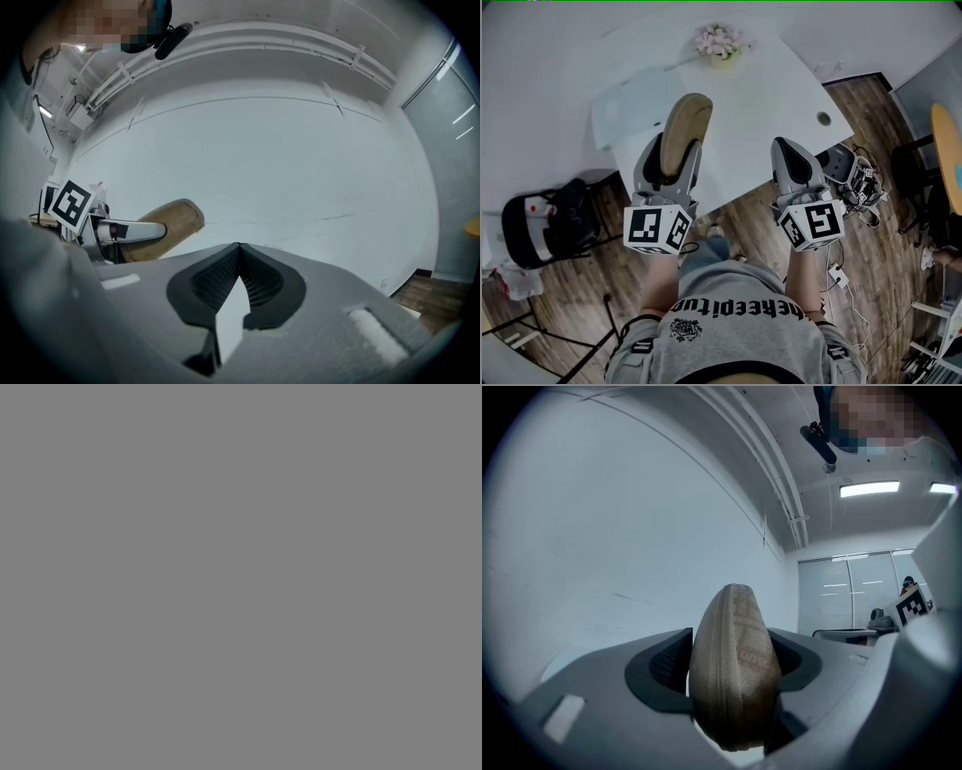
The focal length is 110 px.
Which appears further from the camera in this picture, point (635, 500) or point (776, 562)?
point (776, 562)

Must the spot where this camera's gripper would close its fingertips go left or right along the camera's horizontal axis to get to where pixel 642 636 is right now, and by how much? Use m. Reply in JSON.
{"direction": "left", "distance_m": 0.352}

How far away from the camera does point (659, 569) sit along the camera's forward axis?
19.04 inches

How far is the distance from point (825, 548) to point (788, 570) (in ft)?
3.091

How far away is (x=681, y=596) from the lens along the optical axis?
0.560 metres

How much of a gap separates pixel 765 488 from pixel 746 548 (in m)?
1.874

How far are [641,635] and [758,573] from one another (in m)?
1.161

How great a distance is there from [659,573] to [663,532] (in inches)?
8.14

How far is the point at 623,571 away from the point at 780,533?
2782 mm

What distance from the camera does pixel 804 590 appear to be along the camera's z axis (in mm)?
1987

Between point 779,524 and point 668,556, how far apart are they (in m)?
2.624

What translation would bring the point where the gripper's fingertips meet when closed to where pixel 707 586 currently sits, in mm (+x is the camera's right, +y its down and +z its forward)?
(-103, 8, 581)

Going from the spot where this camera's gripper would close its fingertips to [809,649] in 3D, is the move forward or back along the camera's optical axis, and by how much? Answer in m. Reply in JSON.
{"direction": "back", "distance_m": 0.050}

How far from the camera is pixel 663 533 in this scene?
50.0cm

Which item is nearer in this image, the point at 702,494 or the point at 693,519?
the point at 693,519

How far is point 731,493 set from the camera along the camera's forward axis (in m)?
0.977

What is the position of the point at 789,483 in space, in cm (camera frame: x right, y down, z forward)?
(83.9, -117.8, 107.1)

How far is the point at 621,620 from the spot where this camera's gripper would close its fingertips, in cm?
48.5

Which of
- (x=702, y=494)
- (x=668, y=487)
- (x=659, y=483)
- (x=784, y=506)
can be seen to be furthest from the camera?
(x=784, y=506)

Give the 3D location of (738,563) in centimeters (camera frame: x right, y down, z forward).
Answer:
(13.9, -11.5, 96.4)

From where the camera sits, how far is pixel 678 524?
1.844 ft

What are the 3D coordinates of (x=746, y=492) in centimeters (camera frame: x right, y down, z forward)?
(31.2, -112.4, 128.2)

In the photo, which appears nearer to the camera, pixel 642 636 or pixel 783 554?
pixel 642 636

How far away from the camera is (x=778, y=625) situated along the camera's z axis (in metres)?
1.757

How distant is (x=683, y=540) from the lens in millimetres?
585

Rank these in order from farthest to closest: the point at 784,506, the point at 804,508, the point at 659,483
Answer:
the point at 804,508 > the point at 784,506 > the point at 659,483

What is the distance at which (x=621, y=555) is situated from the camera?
0.361 metres
